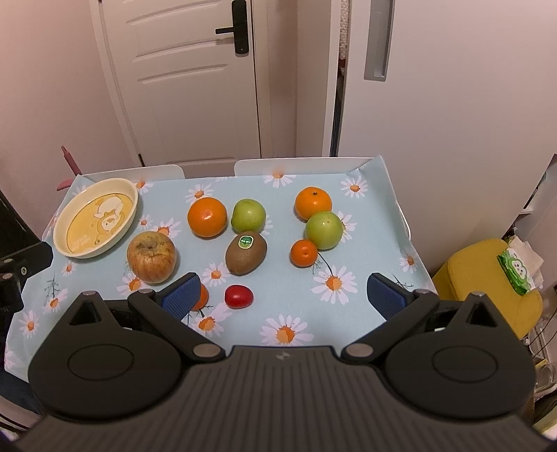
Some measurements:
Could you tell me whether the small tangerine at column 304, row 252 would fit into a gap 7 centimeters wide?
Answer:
yes
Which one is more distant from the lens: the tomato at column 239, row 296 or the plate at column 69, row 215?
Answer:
plate
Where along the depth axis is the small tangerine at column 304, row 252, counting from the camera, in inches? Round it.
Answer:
13
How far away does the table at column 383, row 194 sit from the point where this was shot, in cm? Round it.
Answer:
42
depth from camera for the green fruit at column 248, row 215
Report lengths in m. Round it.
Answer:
0.37
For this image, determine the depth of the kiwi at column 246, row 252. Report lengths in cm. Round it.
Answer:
33
